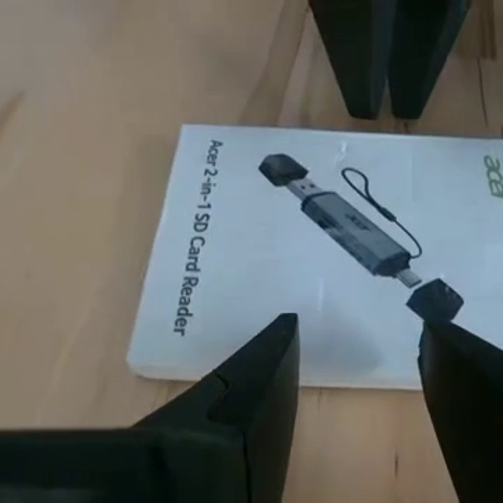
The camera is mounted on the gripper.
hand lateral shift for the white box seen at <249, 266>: left 3.1cm
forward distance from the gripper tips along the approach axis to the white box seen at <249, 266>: 2.5cm
